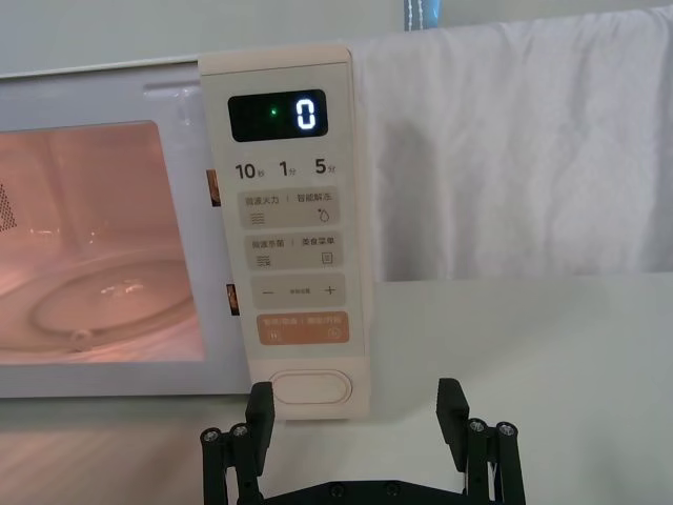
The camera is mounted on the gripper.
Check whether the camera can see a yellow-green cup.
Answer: No
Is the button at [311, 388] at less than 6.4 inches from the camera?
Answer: No
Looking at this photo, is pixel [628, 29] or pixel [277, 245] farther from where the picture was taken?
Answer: Pixel [628, 29]
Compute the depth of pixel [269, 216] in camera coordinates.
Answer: Approximately 9.5 inches
